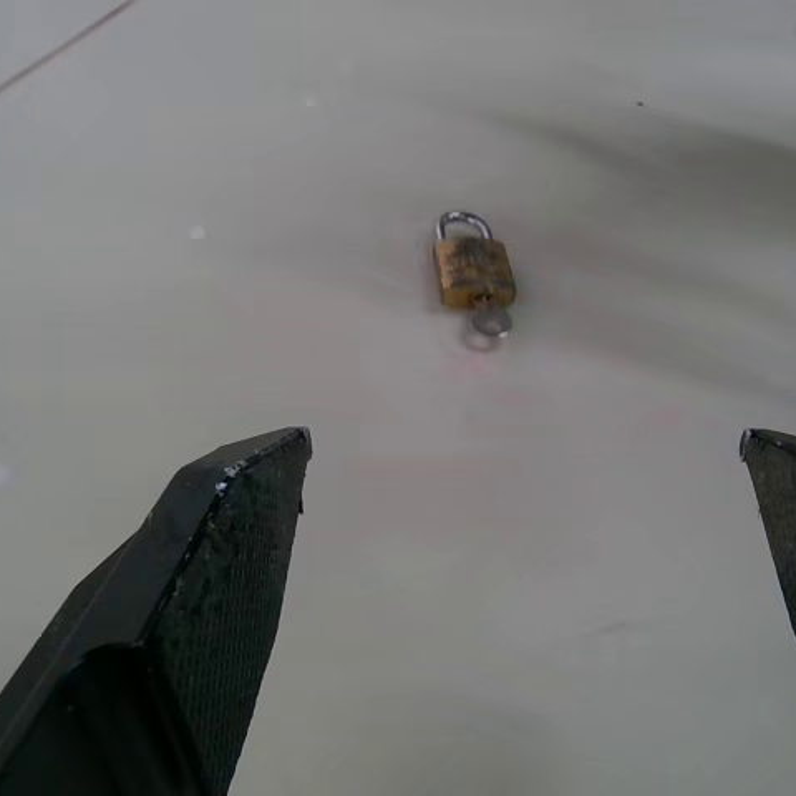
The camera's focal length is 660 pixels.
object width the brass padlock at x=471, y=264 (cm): 2
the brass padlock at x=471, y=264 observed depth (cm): 20
